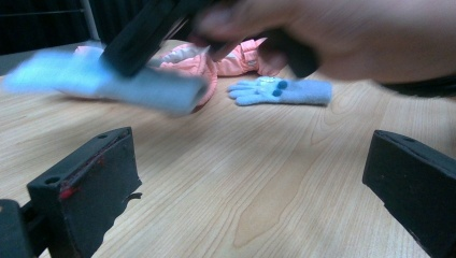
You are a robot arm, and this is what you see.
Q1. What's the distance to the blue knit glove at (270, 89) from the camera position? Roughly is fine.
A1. It's roughly 30 cm from the lens.

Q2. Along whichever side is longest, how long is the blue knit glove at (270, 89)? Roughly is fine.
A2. Roughly 13 cm.

